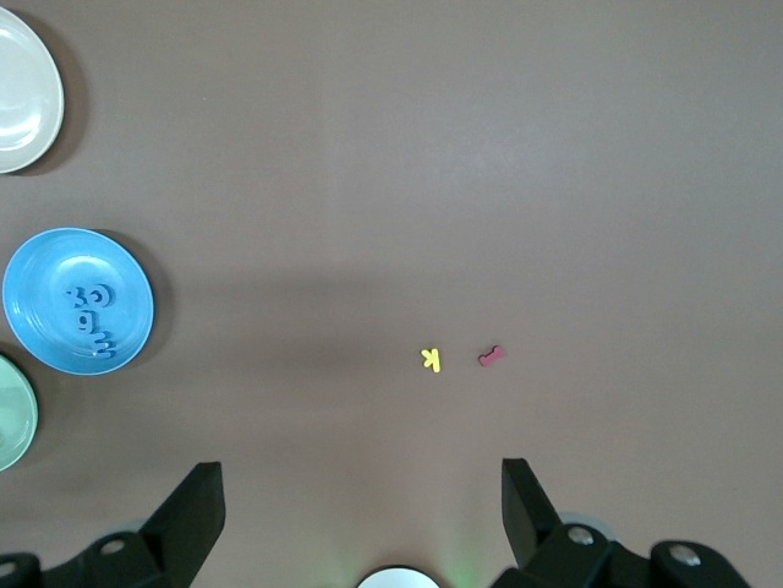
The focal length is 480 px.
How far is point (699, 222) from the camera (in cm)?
61.0
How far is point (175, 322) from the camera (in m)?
0.648
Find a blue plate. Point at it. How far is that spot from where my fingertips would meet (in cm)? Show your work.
Where the fingertips would meet: at (363, 468), depth ≈ 16.4 cm
Blue plate: at (77, 293), depth ≈ 63.0 cm
Ahead = object depth − fingertip depth = 63.0 − 16.4 = 46.6 cm
Right of the fingertips ≈ -41.4 cm
Down from the fingertips ≈ -6.3 cm
Total distance = √(ahead² + right² + down²) = √(46.6² + (-41.4)² + (-6.3)²) = 62.7 cm
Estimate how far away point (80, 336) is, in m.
0.640
